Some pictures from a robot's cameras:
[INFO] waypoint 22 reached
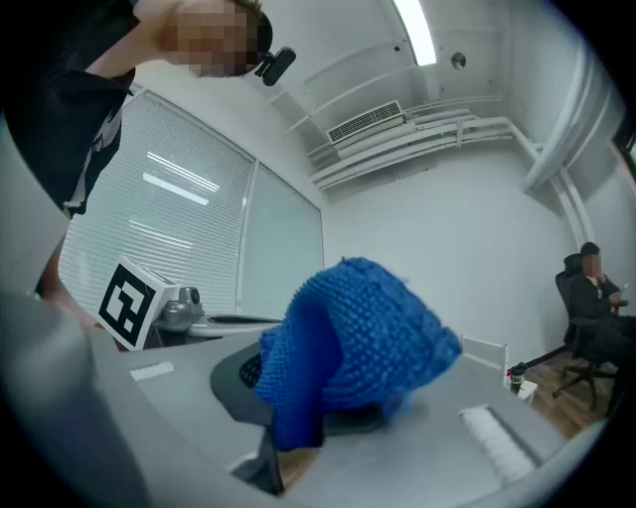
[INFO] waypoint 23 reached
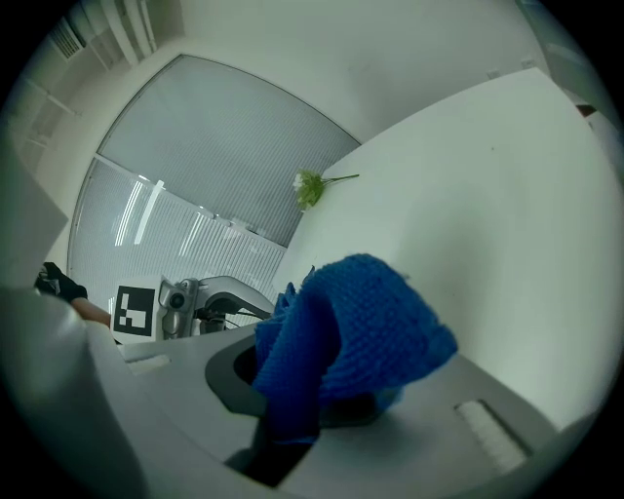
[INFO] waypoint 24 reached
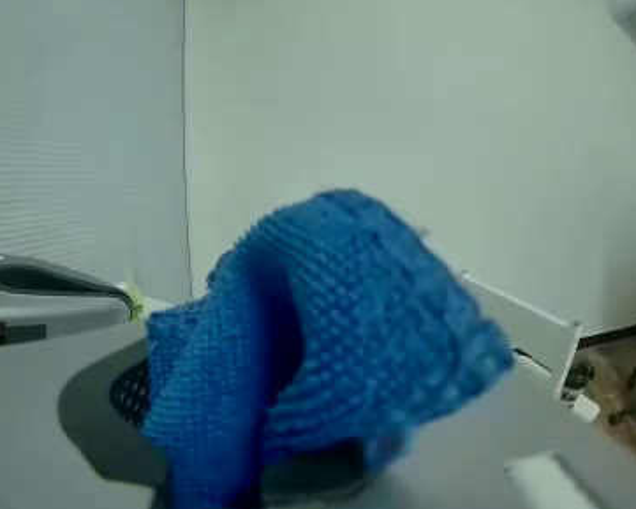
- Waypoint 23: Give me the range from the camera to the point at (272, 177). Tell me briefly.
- Somewhere near 0.89 m.
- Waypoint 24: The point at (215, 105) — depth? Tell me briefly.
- Maybe 1.25 m.
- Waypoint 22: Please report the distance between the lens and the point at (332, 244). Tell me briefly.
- About 1.97 m.
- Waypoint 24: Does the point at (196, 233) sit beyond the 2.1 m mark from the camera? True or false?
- False.
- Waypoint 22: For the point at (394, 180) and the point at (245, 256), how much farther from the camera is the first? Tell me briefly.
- by 0.79 m
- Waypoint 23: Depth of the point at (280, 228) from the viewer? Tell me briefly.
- Approximately 0.95 m.
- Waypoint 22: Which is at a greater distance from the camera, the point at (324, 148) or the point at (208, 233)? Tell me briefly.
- The point at (324, 148) is further.
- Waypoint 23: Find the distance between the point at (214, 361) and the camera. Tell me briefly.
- I'd estimate 0.05 m.
